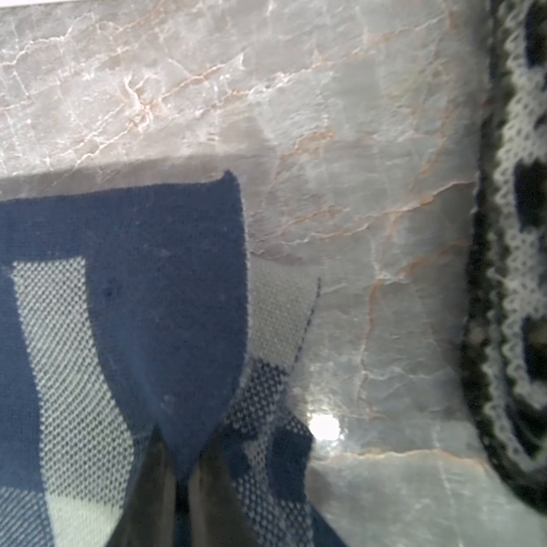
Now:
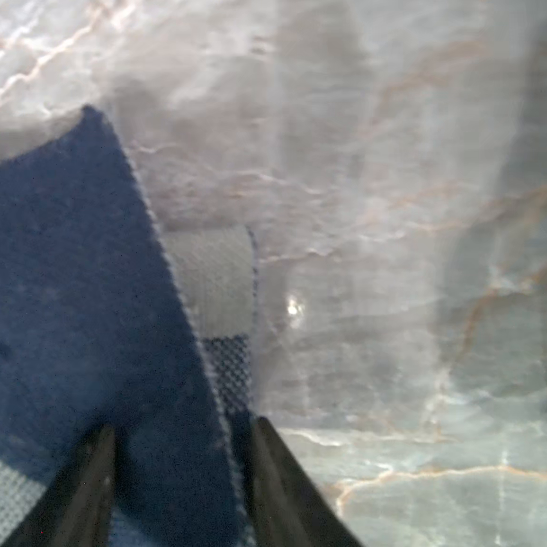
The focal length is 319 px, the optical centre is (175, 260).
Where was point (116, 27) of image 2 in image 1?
[139, 130]
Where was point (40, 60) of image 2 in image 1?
[100, 146]
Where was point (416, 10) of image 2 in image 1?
[291, 119]
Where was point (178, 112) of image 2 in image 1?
[168, 170]
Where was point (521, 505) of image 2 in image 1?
[470, 500]
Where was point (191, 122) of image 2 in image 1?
[175, 175]
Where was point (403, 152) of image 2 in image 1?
[298, 189]
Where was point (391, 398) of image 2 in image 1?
[325, 372]
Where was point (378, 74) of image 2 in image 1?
[276, 148]
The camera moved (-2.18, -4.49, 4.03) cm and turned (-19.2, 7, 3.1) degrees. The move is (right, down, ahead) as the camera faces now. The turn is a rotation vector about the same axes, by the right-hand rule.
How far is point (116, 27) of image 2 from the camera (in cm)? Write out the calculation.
Match in image 1: (139, 130)
Lens distortion: small, but non-square pixels can throw off triangulation
Estimated depth ≈ 6.9 cm
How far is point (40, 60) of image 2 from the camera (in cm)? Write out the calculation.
Match in image 1: (100, 146)
Lens distortion: small, but non-square pixels can throw off triangulation
Estimated depth ≈ 7.2 cm
